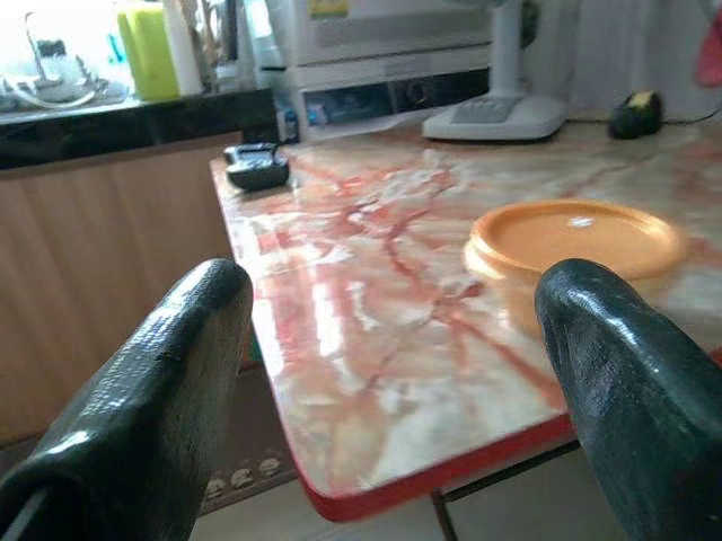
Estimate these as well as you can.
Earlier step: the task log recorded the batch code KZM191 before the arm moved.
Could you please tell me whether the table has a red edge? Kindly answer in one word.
Yes
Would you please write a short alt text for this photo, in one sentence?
Two dark gripper fingers reach towards a glossy marble-patterned table in a kitchen.
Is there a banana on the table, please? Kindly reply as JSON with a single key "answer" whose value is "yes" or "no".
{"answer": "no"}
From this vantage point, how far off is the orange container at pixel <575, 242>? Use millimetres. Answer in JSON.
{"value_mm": 307}
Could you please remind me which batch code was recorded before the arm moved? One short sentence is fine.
The recorded batch code was KZM191.
